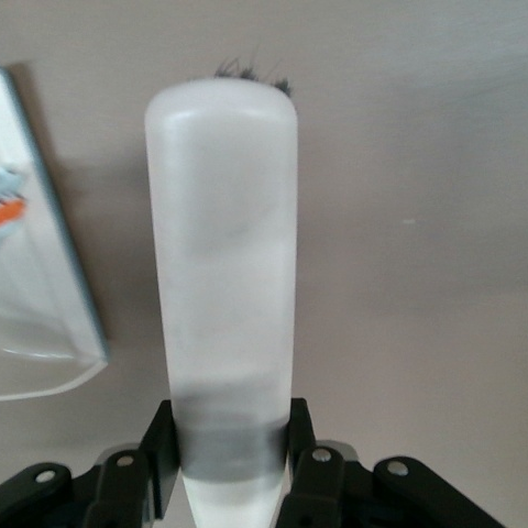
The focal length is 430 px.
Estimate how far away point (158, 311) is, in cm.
32.8
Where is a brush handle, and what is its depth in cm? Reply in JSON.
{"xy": [220, 134], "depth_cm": 11.2}
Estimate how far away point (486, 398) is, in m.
0.32
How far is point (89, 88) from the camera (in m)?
0.27
